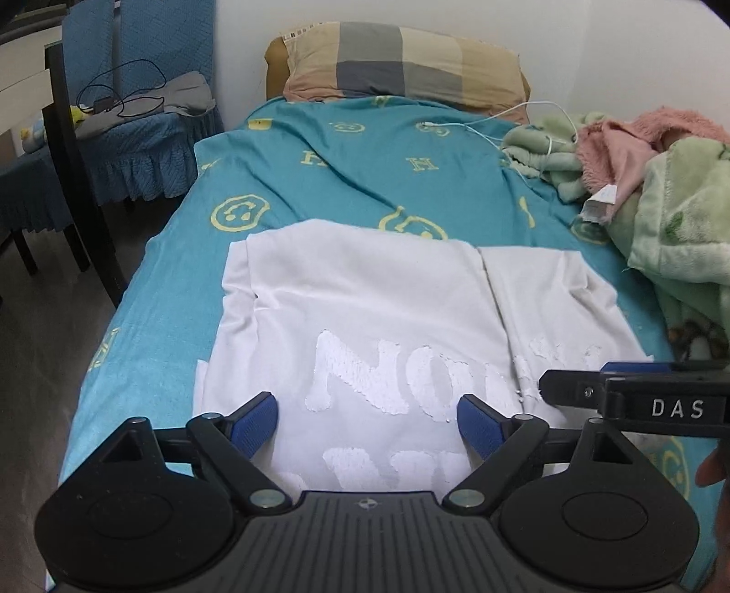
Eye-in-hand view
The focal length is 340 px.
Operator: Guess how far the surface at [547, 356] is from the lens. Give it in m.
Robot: 0.203 m
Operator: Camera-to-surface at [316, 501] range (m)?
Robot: 0.060 m
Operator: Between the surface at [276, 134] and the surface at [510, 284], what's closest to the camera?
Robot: the surface at [510, 284]
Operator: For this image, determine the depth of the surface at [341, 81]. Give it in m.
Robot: 0.690 m
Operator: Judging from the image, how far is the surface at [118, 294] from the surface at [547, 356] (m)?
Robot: 0.899 m
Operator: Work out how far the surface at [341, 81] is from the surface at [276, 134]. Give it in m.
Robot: 0.333 m
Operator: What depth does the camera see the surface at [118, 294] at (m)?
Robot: 0.695 m
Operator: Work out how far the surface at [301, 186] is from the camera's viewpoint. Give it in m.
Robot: 0.399 m
